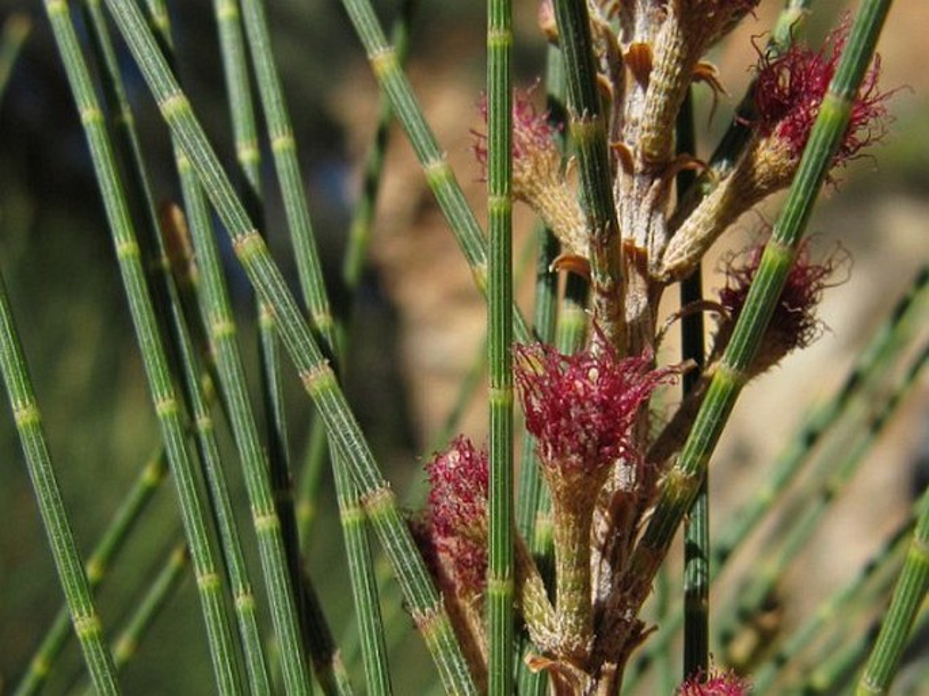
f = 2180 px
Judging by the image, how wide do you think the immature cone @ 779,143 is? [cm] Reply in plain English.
It measures about 0.6 cm.
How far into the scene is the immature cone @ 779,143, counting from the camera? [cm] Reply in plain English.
It's about 14.4 cm away.
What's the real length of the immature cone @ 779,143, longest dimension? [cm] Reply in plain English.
That's around 2.0 cm.
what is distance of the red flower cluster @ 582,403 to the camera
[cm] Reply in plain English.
That's 13.2 cm.
